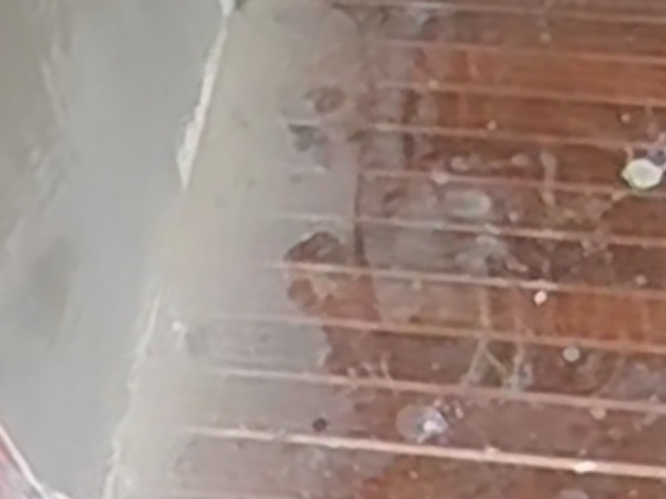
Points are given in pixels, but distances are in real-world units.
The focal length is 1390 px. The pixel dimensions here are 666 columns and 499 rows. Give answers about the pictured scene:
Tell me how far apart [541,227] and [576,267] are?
3.9 centimetres

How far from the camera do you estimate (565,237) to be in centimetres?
84.6

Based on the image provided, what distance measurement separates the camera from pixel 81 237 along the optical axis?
2.302ft

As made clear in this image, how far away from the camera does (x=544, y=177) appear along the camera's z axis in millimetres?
875

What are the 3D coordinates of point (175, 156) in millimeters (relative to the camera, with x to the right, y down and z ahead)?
(-96, -56, 861)

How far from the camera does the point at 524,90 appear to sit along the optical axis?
92.7cm

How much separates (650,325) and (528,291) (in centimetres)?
7.4

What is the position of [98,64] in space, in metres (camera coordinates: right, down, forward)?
(-0.121, -0.095, 0.737)

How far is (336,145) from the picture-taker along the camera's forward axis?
35.80 inches

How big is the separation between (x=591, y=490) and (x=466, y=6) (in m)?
0.389

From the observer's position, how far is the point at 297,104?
0.931m

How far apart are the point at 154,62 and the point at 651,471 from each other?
1.209ft

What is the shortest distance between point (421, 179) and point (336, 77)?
0.108 m

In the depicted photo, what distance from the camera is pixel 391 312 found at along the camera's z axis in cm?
82.2

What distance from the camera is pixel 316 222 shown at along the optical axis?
2.839 ft

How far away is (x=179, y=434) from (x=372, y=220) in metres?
0.185

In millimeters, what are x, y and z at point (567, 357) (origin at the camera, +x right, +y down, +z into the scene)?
(135, 62, 791)

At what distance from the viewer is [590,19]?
0.964 metres
